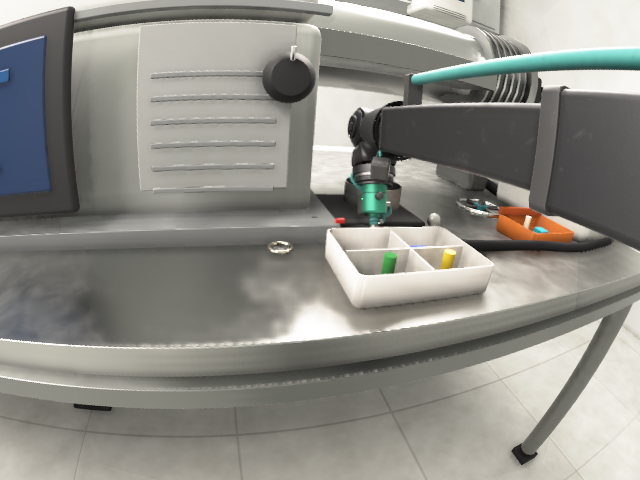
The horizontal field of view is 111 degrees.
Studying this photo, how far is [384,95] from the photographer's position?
3210mm

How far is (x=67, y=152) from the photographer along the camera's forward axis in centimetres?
36.9

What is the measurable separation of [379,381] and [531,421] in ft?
4.18

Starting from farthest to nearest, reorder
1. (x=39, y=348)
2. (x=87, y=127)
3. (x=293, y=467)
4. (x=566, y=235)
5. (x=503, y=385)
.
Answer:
1. (x=503, y=385)
2. (x=293, y=467)
3. (x=566, y=235)
4. (x=87, y=127)
5. (x=39, y=348)

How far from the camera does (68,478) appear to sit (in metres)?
0.67

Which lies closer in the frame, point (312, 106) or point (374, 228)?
point (374, 228)

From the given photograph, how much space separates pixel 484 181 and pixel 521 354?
108.2 cm

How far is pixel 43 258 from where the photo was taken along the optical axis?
392 mm

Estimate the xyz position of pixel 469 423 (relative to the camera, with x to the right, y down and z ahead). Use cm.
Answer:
(60.3, 74.0, 109.2)

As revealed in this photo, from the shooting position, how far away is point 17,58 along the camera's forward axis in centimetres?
28.2

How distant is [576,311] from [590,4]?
2.88 metres

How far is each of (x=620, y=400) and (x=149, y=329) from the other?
203.5 centimetres

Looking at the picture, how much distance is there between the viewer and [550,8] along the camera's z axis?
192.3 centimetres

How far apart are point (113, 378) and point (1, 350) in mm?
151

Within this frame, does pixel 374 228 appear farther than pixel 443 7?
No

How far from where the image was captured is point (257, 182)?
0.47 m

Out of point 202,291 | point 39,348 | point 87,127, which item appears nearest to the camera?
point 39,348

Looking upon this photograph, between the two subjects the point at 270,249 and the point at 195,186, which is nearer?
the point at 195,186

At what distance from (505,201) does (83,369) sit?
1040 mm

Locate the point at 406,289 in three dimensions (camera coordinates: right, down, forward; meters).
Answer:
(0.100, 0.057, 0.368)

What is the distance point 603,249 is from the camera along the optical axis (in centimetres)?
62.3

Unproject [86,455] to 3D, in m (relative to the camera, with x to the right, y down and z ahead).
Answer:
(-0.823, 0.760, 0.777)

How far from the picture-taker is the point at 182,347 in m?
0.28
